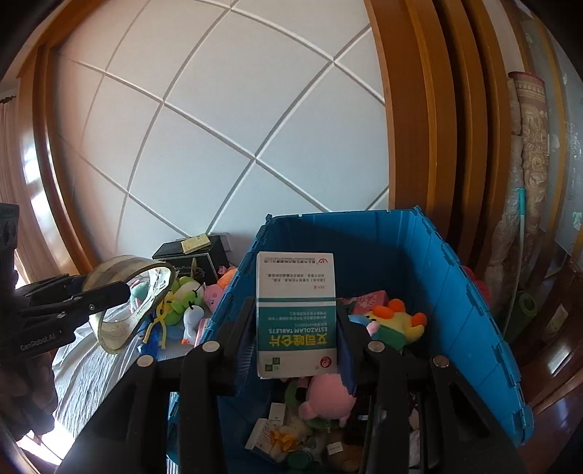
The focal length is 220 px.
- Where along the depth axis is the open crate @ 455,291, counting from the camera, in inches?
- 11.7 inches
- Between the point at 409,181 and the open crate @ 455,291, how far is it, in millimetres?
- 413 millimetres
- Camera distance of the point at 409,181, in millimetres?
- 594 millimetres
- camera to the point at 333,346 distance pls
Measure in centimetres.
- 9.4 centimetres
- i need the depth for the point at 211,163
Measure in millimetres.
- 713 millimetres
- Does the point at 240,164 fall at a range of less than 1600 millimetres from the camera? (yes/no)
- yes
